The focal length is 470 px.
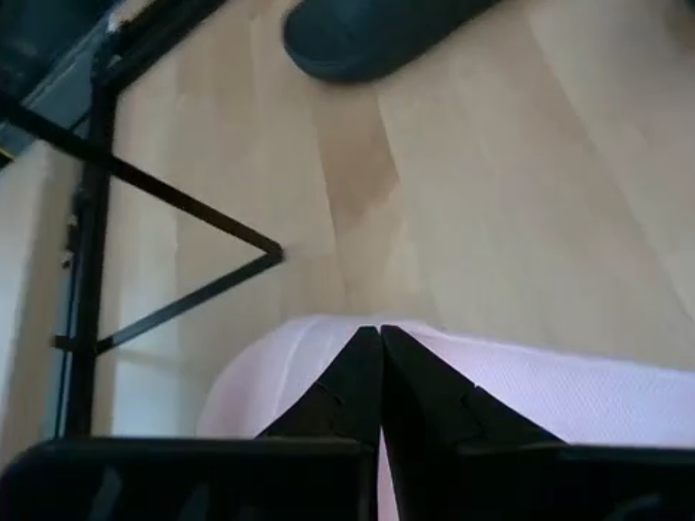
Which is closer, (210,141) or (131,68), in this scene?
(210,141)

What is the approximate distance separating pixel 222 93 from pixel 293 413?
396mm

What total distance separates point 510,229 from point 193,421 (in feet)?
0.733

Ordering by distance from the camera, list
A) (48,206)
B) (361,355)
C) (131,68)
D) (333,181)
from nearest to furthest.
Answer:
1. (361,355)
2. (48,206)
3. (333,181)
4. (131,68)

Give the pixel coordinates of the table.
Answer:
(521, 203)

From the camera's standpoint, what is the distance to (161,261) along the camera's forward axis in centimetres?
37.5

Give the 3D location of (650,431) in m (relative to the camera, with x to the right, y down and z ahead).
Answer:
(0.094, 0.053, 0.145)

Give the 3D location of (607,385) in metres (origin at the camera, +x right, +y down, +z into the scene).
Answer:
(0.086, 0.041, 0.155)

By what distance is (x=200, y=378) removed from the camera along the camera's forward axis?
30.5 cm

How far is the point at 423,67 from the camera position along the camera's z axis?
0.942 feet

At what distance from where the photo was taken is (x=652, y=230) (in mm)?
189

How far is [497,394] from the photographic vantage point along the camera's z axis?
6.72 inches

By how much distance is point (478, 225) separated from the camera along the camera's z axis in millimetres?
232

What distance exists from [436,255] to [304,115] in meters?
0.159

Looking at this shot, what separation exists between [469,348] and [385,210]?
0.360 ft

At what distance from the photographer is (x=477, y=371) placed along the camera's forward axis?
0.176 meters

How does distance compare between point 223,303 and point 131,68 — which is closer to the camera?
point 223,303

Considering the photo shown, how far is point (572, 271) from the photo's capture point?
0.200 m
